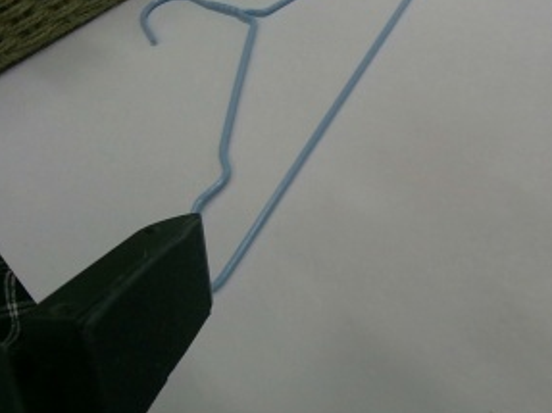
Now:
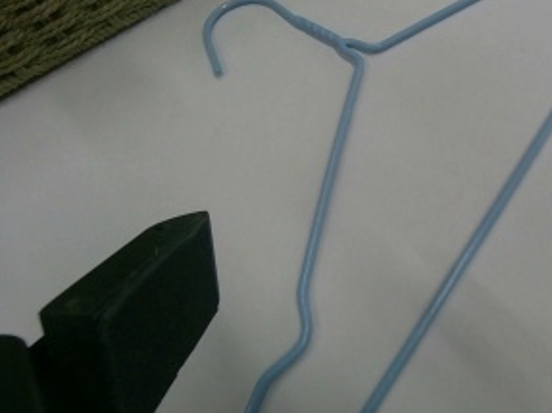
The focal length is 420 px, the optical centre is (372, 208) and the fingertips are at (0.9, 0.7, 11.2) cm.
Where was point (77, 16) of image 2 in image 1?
[44, 14]
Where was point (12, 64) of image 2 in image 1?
out of view
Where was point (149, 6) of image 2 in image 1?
[97, 7]
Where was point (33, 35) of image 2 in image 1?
[11, 29]
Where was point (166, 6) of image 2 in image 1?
[110, 8]
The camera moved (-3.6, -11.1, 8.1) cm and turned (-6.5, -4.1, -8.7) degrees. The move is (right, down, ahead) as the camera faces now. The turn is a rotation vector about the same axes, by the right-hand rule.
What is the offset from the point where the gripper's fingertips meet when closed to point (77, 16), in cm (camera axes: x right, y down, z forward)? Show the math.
In image 1: (44, 14)
Lens distortion: small
Without the rotation = (44, 14) rotated by (6.5, 4.1, 8.7) degrees = (107, -83)
Shift in y = -83 - 16 = -99 px
Pixels from centre = -83 - 208 = -291 px
Depth = (focal length · move down - pixels from centre · move ahead) / shift = (420 · (-11.1) - (-291) · 8.1) / (-99) = (-4662 - (-2357.1)) / (-99) = -2304.9 / (-99) = 23.3 cm
Right of the camera ≈ -16.6 cm
Down from the camera ≈ -10.8 cm
From the fingertips = (right, down, depth) - fingertips = (-16.6, -10.8, 23.3) - (0.9, 0.7, 11.2) = (-17.5, -11.5, 12.1) cm
Between the fingers? no
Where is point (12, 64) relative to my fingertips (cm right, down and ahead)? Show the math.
In image 1: out of view, so can't triangulate
Depth ≈ 22.2 cm
Right of the camera ≈ -19.2 cm
Down from the camera ≈ -7.7 cm
From the fingertips = (right, down, depth) - fingertips = (-19.2, -7.7, 22.2) - (0.9, 0.7, 11.2) = (-20.1, -8.4, 11.0) cm
Between the fingers? no
